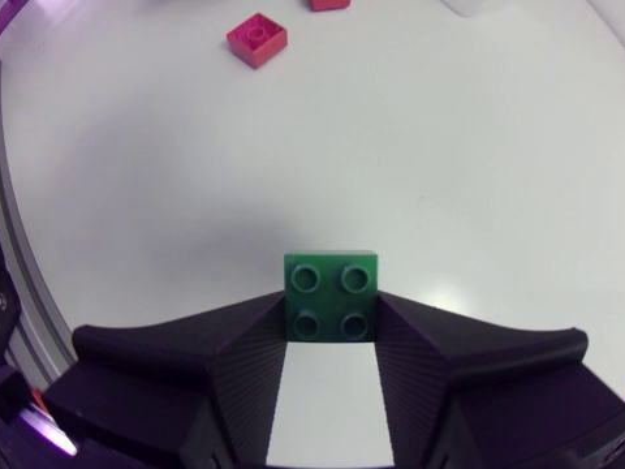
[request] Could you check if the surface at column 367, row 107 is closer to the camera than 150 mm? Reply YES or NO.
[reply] NO
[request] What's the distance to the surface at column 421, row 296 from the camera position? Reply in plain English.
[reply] The surface at column 421, row 296 lies at roughly 180 mm from the camera.
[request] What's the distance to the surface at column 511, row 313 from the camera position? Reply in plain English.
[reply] In this image, the depth of the surface at column 511, row 313 is roughly 180 mm.
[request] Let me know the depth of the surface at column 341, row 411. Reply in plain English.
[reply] In this image, the depth of the surface at column 341, row 411 is roughly 173 mm.
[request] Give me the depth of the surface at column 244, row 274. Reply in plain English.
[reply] Relative to the camera, the surface at column 244, row 274 sits at a depth of 179 mm.
